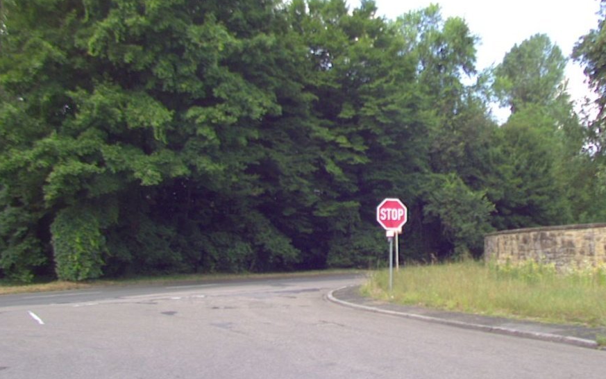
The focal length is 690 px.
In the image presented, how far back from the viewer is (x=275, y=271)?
4470 centimetres

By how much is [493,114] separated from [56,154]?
124 ft

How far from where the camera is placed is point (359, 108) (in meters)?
42.8

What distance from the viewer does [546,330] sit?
12.0 metres

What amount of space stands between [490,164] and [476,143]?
6166 millimetres

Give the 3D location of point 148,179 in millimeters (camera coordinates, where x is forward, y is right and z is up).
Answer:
(28046, -6036, 343)

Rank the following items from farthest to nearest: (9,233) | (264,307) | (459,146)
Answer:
(459,146), (9,233), (264,307)

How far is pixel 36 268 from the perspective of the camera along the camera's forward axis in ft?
112

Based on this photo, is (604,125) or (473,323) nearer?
(473,323)

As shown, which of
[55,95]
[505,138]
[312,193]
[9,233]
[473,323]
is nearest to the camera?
[473,323]

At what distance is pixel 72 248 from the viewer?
2886 cm

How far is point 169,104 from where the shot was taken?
30629mm

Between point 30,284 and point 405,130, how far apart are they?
21.9m

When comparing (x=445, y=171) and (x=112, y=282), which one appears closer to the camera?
(x=112, y=282)

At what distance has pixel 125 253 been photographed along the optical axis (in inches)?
1260

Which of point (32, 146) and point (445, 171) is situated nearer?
point (32, 146)

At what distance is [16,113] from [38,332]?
16997 mm

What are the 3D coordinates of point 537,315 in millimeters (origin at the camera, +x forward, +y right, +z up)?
(13957, 4888, -2532)

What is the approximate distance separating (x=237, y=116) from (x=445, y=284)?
13301 millimetres

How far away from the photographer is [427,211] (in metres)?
55.4

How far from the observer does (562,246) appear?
2424cm

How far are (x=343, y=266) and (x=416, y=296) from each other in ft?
84.8

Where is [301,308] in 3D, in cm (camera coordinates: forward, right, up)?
(1870, -2, -315)
